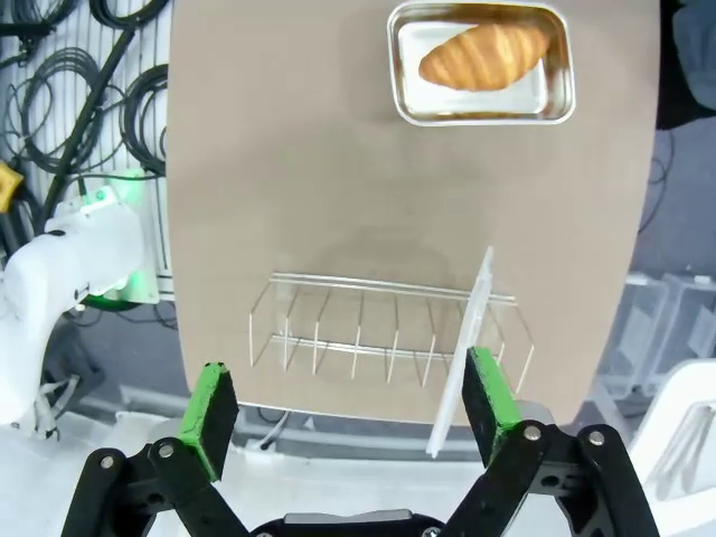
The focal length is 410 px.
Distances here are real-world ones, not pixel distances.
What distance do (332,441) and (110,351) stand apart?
1264mm

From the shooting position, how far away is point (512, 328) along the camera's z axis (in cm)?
48.7

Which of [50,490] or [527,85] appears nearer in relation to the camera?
[527,85]

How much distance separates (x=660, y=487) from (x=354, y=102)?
90.1 cm

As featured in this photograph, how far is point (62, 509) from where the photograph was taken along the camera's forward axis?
137.4cm

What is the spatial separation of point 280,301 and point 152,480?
0.430 metres

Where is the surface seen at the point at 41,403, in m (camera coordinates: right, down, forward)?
(-1.519, 0.602, 1.426)

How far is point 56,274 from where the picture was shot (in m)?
0.446

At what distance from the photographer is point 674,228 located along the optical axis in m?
1.265

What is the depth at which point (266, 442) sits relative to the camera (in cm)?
185.2

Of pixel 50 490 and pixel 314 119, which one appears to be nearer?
pixel 314 119

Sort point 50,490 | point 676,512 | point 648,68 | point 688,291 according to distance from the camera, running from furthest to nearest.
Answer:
point 50,490
point 688,291
point 676,512
point 648,68

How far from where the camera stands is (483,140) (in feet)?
1.381

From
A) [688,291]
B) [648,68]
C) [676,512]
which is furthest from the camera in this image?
[688,291]

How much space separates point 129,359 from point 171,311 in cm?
47.3

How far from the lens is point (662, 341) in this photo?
1364mm

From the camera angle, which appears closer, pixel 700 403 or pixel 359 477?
pixel 700 403

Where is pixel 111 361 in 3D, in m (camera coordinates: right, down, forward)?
(-1.365, 0.465, 1.880)

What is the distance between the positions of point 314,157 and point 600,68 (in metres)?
0.357

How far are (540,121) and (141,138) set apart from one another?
1.974ft

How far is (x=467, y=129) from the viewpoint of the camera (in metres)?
0.420

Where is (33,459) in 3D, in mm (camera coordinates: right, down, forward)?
(-1926, 1069, 1623)

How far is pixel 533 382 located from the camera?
0.510 metres
